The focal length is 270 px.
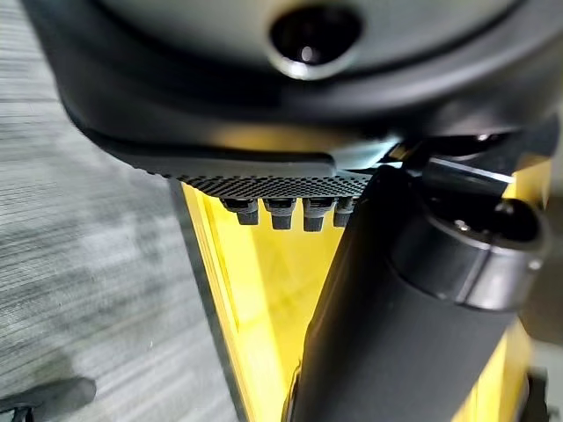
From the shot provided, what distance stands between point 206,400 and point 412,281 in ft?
2.57

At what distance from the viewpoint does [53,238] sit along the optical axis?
48.3cm

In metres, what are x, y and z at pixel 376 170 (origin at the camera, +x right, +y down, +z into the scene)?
(0.023, -0.015, 0.076)

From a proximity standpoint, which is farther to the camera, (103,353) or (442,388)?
(103,353)

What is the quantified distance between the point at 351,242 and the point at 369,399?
48 mm

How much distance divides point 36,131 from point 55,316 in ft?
1.09

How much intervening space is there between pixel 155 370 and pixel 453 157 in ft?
2.36

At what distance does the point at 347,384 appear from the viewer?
83mm

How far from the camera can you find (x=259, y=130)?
2.26 inches

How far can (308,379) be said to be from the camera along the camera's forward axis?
0.320ft

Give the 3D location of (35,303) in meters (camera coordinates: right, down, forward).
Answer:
(-0.460, 0.144, 0.469)

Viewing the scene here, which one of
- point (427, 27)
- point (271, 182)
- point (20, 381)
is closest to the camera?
point (427, 27)

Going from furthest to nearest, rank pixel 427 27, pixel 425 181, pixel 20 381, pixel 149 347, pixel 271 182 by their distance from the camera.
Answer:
pixel 149 347
pixel 20 381
pixel 271 182
pixel 425 181
pixel 427 27

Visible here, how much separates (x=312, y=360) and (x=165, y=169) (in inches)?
3.09

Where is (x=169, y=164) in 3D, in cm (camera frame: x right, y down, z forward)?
(-3.2, -1.5, 6.8)

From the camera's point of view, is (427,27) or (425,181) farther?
(425,181)

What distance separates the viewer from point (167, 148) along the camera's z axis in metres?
0.06

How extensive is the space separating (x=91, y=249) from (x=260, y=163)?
60.0 centimetres

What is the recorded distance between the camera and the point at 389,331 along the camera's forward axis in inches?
2.76

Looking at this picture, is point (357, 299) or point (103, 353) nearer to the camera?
point (357, 299)

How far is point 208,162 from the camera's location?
6.6 centimetres

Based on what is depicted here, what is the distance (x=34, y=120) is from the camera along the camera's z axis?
1.482ft

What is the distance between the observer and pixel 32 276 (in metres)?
0.47
